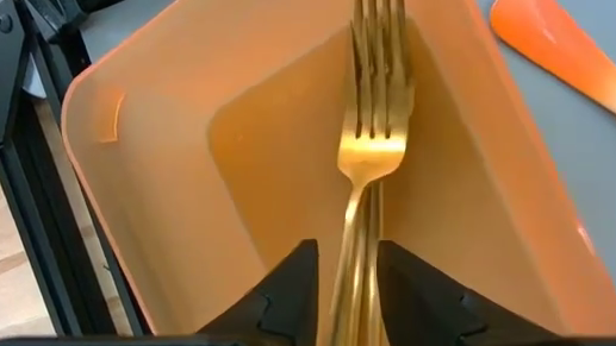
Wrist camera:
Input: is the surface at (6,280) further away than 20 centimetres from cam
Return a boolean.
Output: True
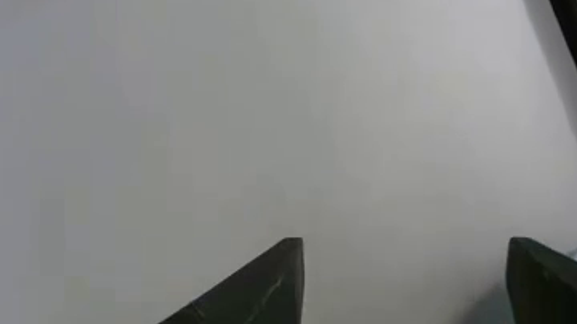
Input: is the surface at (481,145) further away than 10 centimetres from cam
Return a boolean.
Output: True
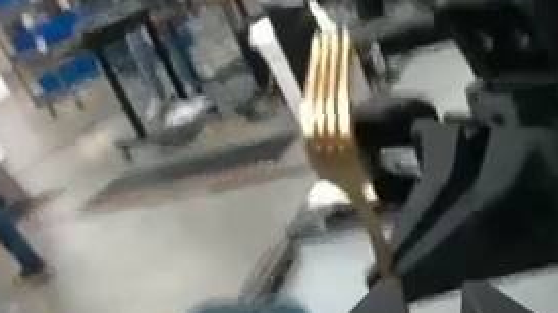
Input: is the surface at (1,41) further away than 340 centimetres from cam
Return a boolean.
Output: True
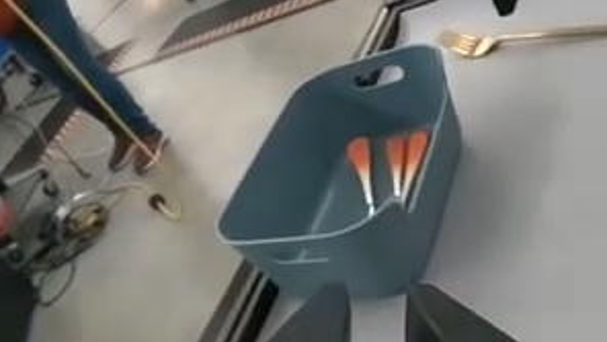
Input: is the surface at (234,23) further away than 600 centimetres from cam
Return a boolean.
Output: False
